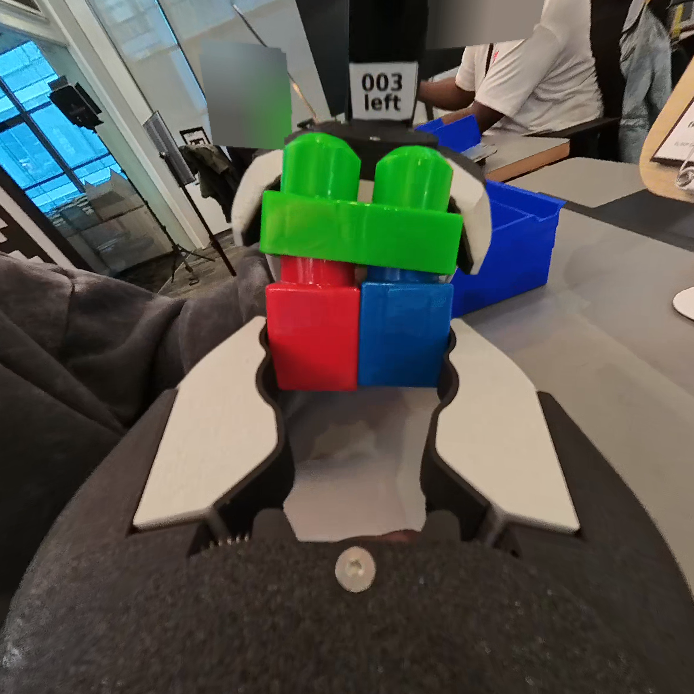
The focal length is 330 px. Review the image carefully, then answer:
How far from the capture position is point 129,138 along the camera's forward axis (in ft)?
12.681

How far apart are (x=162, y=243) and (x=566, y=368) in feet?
16.756

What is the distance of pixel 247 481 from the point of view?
67 mm

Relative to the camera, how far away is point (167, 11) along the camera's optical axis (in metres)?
3.683

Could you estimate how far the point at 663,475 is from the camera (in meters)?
0.209

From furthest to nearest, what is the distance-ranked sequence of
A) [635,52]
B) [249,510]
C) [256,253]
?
[635,52] → [256,253] → [249,510]

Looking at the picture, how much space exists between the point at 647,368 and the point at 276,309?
329mm

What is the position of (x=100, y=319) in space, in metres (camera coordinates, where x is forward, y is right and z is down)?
(0.349, -0.253, -0.029)

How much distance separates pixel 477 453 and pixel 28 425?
36.4 cm

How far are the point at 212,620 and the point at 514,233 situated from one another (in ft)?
1.301

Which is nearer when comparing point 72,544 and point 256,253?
point 72,544

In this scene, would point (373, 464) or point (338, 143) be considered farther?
point (373, 464)

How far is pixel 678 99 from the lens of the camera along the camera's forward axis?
254 mm

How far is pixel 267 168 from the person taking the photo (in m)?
0.133

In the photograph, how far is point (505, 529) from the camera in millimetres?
60

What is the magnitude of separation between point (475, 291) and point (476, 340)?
1.021 ft

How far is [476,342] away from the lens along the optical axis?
107 mm

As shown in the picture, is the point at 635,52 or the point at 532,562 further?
the point at 635,52

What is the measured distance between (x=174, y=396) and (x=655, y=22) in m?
1.511

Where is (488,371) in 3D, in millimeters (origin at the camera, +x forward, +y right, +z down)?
(95, 42, 7)

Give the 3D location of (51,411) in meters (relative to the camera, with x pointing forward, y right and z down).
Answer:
(0.299, -0.258, 0.056)

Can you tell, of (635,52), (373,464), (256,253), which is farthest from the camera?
(635,52)

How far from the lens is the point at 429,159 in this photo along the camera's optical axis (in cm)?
9.5
